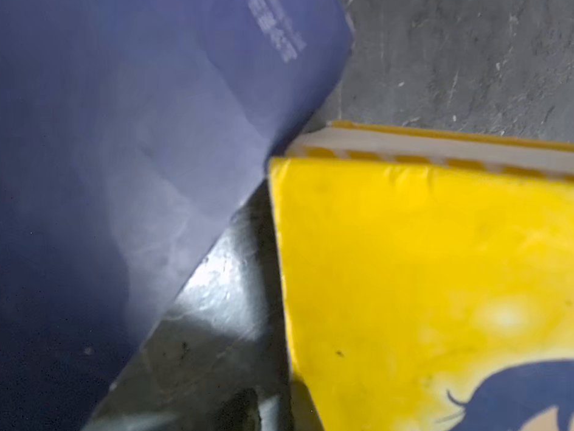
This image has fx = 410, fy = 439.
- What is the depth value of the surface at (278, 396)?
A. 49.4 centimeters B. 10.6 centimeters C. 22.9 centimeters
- B
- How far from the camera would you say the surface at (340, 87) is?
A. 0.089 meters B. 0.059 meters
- A
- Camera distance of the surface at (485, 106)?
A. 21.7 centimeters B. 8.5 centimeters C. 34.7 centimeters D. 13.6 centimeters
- D
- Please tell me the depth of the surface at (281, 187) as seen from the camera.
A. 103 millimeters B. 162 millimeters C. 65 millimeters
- C
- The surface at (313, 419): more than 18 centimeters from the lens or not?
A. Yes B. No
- B
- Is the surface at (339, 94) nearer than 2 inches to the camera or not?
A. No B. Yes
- A
